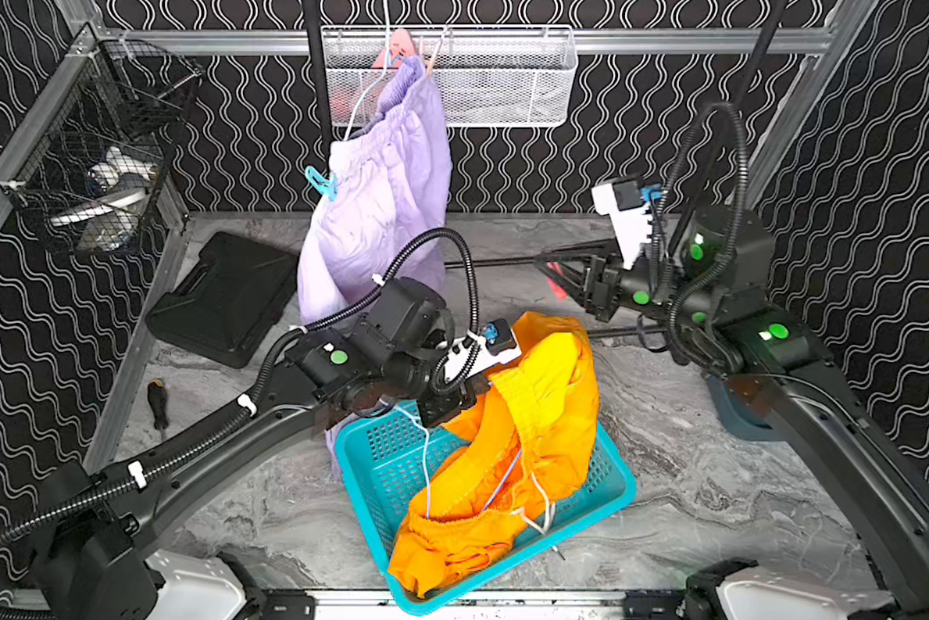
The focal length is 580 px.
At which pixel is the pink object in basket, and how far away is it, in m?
(401, 44), 0.901 m
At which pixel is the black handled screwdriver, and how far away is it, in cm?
(157, 393), 95.9 cm
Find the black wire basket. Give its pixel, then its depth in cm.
(92, 178), 85.8 cm
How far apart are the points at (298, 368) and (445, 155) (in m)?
0.493
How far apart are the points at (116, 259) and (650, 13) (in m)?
1.006
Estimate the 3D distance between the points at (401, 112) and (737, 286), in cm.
41.7
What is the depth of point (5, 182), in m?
0.714
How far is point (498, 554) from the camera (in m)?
0.743
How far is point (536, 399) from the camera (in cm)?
71.9
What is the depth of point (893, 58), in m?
0.837
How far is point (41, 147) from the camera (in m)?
0.771
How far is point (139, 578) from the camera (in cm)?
42.3
